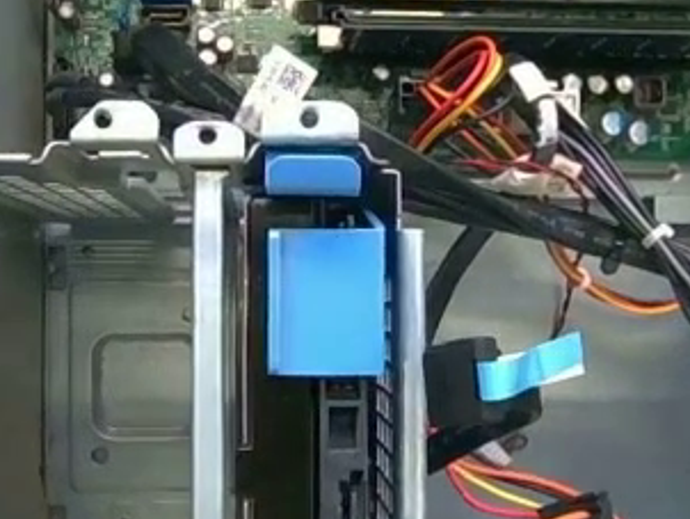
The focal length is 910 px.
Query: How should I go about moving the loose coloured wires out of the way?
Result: Shift them gently as a bundle, without tugging on the connectors or snagging them on the metal edges.
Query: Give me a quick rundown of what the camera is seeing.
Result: It's the inside of an open computer case, with a green circuit board along the top and bare metal panels below. A metal bracket or bay with blue plastic parts stands in the middle. Black, red, orange and yellow cables run across the right side.
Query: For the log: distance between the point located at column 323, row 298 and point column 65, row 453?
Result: 17.9 centimeters
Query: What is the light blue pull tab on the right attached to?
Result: A black cable connector
